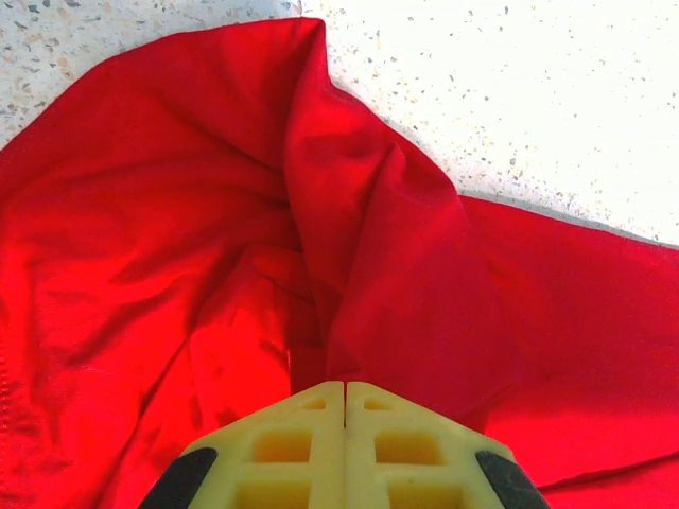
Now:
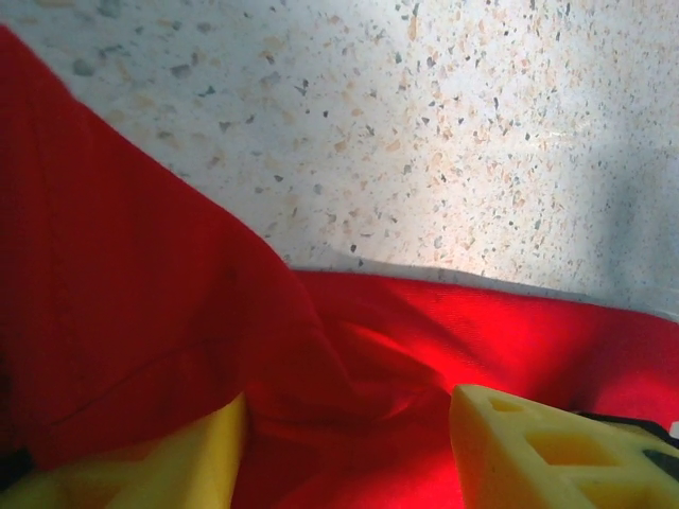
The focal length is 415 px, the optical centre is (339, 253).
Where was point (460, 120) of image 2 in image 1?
[423, 91]
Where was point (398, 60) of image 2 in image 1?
[370, 61]
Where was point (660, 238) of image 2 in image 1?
out of view
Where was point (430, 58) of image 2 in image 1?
[393, 58]
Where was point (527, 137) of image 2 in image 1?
[486, 99]
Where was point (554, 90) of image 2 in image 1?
[506, 65]
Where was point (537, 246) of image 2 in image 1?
[516, 178]
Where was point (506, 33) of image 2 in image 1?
[451, 34]
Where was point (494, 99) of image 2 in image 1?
[449, 76]
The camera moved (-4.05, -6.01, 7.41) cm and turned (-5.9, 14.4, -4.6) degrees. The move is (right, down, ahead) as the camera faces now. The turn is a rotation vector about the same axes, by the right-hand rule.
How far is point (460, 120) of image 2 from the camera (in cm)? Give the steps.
Same point in image 1: (423, 91)
Lens distortion: small
Corrected for the turn = (423, 91) rotated by (5.9, -14.4, 4.6) degrees = (334, 47)
Parallax in x = 334 − 460 = -126 px
Pixels from centre = 334 − 339 = -5 px
Depth = (focal length × move right − pixels from centre × move ahead) ÷ parallax = (415 × (-4.05) − (-5) × 7.41) ÷ (-126) = (-1680.75 − (-37.05)) ÷ (-126) = -1643.7 ÷ (-126) = 13.0 cm
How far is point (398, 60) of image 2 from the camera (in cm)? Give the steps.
Same point in image 1: (370, 61)
Lens distortion: small
Corrected for the turn = (370, 61) rotated by (5.9, -14.4, 4.6) degrees = (282, 3)
Parallax in x = 282 − 398 = -116 px
Pixels from centre = 282 − 339 = -57 px
Depth = (focal length × move right − pixels from centre × move ahead) ÷ parallax = (415 × (-4.05) − (-57) × 7.41) ÷ (-116) = (-1680.75 − (-422.37)) ÷ (-116) = -1258.38 ÷ (-116) = 10.8 cm
